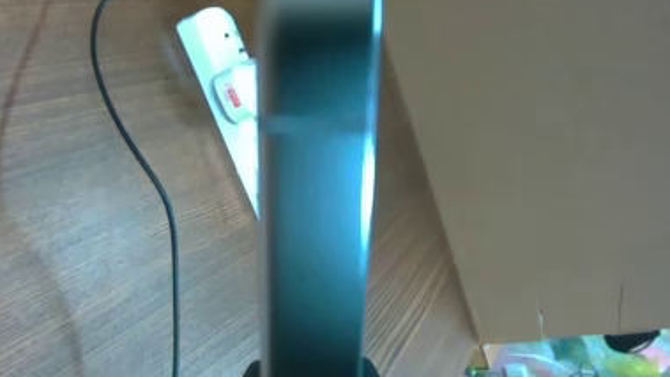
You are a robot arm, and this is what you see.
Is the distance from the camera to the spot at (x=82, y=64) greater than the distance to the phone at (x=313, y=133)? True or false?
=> True
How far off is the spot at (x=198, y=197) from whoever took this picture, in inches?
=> 19 inches
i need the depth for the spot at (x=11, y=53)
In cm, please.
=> 37 centimetres
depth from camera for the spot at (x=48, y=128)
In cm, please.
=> 39 centimetres
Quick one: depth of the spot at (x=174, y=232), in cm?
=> 46 centimetres
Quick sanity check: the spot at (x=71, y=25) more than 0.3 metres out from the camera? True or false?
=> True
